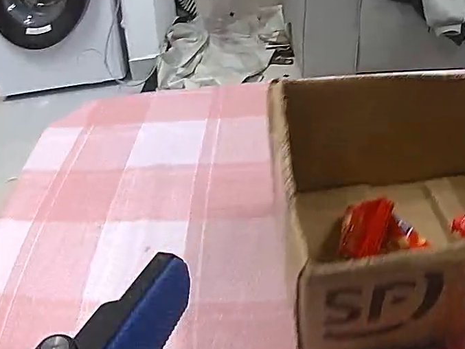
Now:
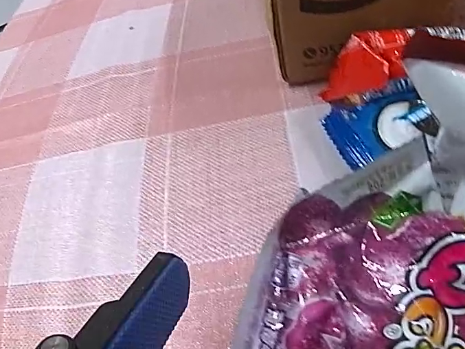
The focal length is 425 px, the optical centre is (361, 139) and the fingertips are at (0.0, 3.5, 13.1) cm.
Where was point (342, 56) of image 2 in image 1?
out of view
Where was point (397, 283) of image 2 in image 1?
out of view
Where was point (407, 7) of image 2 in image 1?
[429, 326]
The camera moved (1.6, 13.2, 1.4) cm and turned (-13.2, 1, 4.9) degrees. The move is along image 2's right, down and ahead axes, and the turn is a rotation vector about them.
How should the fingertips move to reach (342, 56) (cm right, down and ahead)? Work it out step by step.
Match in image 1: out of view, so can't triangulate
Depth by eye ≈ 22.2 cm
Right of the camera = (x − centre x) × depth / focal length = (342 − 361) × 22.2 / 425 = -1.0 cm
Down from the camera = (y − centre y) × depth / focal length = (56 − 139) × 22.2 / 425 = -4.3 cm
Offset = (right, down, depth) − fingertips = (-1.0, -4.3, 22.2) − (0.0, 3.5, 13.1) = (-1.0, -7.8, 9.1) cm
If I closed now, would that point be between the fingertips? no
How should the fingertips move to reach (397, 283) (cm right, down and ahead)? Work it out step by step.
Match in image 1: out of view, so can't triangulate
Depth by eye ≈ 11.0 cm
Right of the camera ≈ 1.0 cm
Down from the camera ≈ 3.9 cm
Offset = (right, down, depth) − fingertips = (1.0, 3.9, 11.0) − (0.0, 3.5, 13.1) = (1.0, 0.4, -2.1) cm
If I closed now, would that point be between the fingertips? yes
